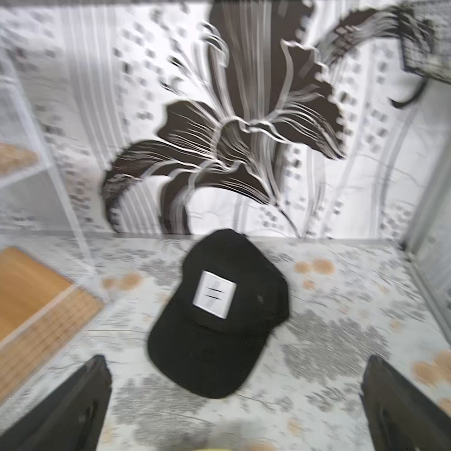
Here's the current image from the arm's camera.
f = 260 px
Prompt: Please estimate how far the black cap at pixel x=221, y=310 lies ahead of the gripper tips along its pointing axis. Answer in millimeters. Number only.
Response: 211

Prompt: What lateral correction lines the TCP up with the black cap at pixel x=221, y=310 in millimeters? Number only. Count right as positive.
Response: -23

